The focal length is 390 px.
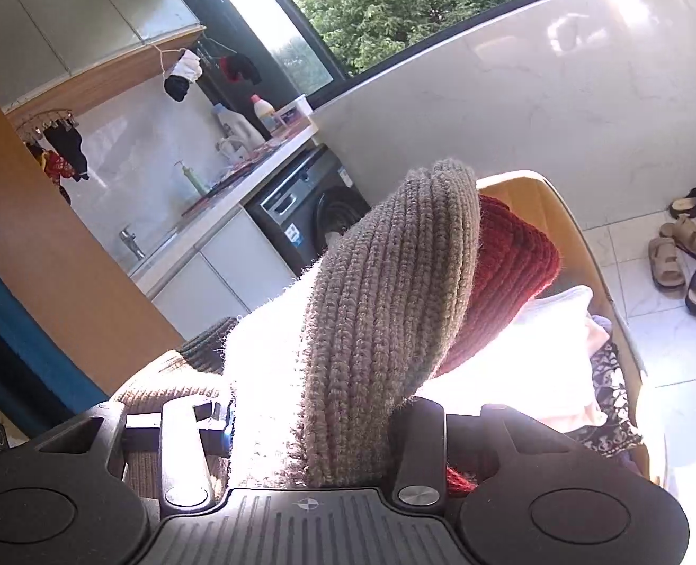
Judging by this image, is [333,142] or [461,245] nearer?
[461,245]

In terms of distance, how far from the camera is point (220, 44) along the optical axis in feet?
5.867

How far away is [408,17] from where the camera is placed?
139.6 centimetres

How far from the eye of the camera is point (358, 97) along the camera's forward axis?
5.428ft

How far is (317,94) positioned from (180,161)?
78.6cm

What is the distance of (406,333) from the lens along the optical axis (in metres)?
0.082

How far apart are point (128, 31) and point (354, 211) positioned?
1417mm

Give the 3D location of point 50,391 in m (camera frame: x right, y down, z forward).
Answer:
(-0.655, 0.250, 0.671)

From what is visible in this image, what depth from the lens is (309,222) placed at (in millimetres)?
1692

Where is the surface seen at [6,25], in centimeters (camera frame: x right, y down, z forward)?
(-132.2, -105.9, 85.7)

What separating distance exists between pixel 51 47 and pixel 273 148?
118.1 centimetres

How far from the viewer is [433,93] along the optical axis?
4.928 feet

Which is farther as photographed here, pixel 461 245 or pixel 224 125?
pixel 224 125

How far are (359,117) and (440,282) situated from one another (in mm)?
1795

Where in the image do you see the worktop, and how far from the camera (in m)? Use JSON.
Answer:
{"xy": [241, 187], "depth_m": 1.500}

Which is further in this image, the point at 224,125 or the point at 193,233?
the point at 224,125

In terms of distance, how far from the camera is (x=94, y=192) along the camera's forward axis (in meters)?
1.450

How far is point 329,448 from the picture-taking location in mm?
74
